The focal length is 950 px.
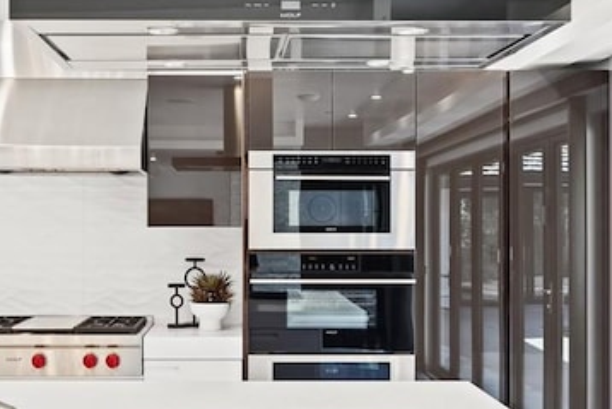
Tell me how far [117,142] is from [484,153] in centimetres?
157

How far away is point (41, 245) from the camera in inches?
177

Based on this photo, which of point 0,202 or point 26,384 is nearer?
point 26,384

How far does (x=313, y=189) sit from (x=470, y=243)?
70 centimetres

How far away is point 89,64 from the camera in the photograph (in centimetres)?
223

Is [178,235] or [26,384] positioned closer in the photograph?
[26,384]

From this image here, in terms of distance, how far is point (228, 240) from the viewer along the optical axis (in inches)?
180

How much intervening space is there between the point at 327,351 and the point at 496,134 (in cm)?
117

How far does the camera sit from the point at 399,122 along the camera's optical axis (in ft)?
13.4

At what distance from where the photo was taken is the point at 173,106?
417 cm

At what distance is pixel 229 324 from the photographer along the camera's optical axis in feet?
14.7

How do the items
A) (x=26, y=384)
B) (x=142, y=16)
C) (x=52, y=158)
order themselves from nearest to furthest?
(x=142, y=16) < (x=26, y=384) < (x=52, y=158)

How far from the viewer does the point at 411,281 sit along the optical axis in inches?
159

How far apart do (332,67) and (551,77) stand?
1948 millimetres

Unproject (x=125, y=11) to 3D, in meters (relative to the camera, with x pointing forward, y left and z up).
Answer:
(1.86, 0.36, 0.38)

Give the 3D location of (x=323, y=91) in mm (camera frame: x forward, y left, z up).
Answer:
(4078, -75, 483)

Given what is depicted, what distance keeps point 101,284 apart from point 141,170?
2.38 feet

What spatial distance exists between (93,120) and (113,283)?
0.87 meters

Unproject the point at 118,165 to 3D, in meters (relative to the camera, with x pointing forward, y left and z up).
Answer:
(3.99, 0.80, 0.17)

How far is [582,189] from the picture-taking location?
3.99 metres

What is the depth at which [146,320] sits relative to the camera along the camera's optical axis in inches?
171

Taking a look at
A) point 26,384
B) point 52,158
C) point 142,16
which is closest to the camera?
point 142,16

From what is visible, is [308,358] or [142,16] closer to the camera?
[142,16]
